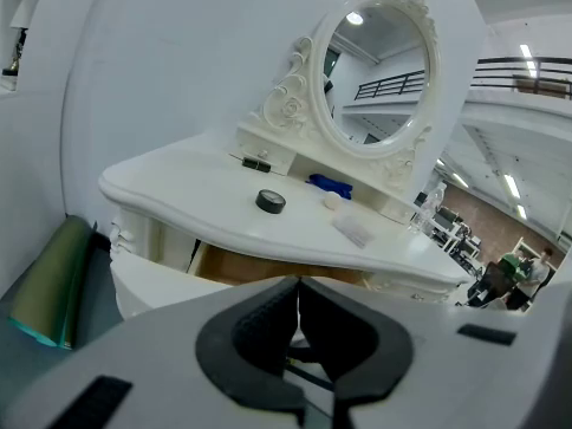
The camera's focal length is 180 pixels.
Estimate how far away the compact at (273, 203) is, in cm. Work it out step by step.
Physical size ≈ 4.8 cm
Endpoints: (256, 196), (284, 207)
Size in pixels = √((284 - 256)² + (207 - 196)²) = 30 px
Depth = focal length × physical size / size in pixels = 180 × 4.8 / 30 = 28.8 cm
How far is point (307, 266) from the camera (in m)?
0.259
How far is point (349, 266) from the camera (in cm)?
27.3
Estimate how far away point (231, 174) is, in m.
0.357
